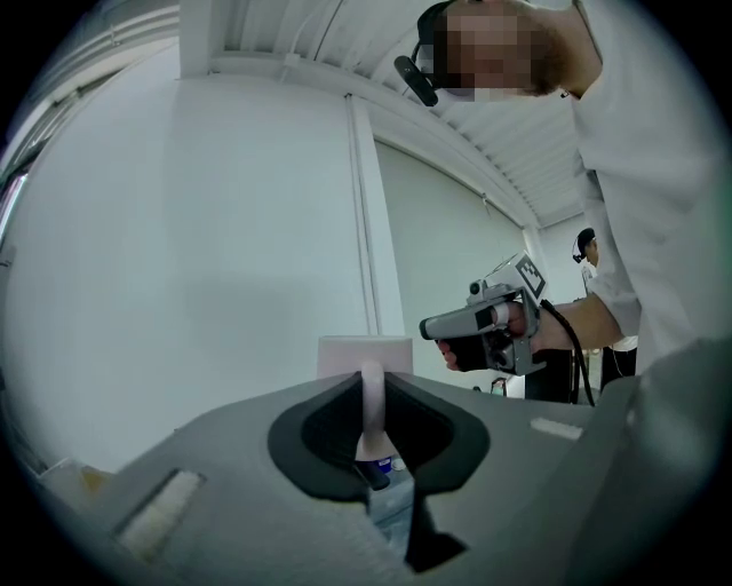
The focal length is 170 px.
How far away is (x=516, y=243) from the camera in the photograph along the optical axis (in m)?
2.17

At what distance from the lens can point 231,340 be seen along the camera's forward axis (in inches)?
14.35

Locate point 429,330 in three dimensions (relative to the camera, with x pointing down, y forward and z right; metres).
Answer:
(0.043, 0.182, 0.068)

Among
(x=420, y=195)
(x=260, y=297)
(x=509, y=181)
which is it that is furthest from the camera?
(x=509, y=181)

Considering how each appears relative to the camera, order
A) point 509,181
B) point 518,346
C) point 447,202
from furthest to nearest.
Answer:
point 509,181 → point 447,202 → point 518,346

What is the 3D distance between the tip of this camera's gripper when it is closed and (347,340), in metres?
0.03

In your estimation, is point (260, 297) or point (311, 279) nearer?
point (260, 297)

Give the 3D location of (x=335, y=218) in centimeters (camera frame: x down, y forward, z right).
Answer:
(-26.5, 59.2, -11.6)

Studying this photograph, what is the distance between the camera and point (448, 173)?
4.797 feet

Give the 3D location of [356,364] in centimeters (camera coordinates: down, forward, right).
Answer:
(5.3, 11.8, -0.8)

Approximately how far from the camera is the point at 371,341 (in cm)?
12.4

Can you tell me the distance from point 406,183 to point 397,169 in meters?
0.13

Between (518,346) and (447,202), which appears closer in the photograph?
(518,346)

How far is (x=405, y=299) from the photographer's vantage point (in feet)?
2.94

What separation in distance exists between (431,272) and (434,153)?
1227 mm

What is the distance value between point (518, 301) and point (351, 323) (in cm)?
43.9

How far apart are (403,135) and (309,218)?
1.29 metres

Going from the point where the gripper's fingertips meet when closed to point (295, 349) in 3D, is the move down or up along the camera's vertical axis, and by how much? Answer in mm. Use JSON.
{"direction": "down", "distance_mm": 107}

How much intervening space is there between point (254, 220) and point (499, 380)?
182.5cm

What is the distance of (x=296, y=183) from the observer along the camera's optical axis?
0.54m

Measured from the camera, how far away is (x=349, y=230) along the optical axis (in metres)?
0.61

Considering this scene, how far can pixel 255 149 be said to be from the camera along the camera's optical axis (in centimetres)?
48.3

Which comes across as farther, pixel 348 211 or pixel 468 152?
pixel 468 152

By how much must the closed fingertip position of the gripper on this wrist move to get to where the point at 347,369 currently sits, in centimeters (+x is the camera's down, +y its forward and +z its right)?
(0.2, 0.7, -2.3)

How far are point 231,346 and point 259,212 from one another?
1.314 feet

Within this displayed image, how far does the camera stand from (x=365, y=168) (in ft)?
2.21

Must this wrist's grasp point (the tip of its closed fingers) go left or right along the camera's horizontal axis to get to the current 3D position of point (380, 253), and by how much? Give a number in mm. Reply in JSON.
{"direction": "right", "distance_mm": 37}
